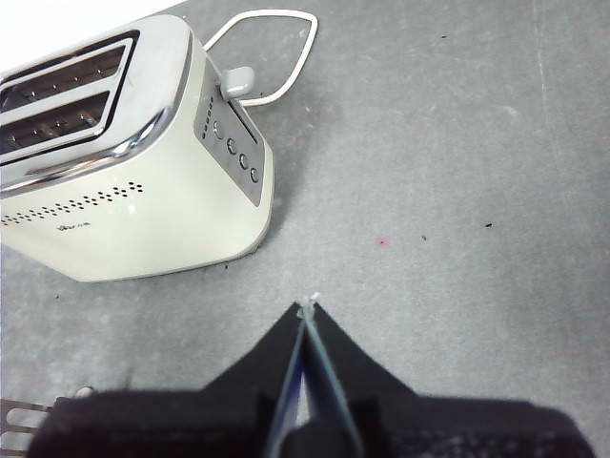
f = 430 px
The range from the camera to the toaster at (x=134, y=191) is 12 inches.
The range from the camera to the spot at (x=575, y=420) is 11 inches.
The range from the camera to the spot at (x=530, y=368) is 12 inches.
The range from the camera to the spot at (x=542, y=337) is 12 inches.
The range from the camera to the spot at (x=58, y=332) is 19 inches.
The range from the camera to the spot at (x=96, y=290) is 19 inches.
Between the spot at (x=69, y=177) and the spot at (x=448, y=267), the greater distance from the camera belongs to the spot at (x=448, y=267).
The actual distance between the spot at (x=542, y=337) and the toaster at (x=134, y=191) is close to 12 inches.
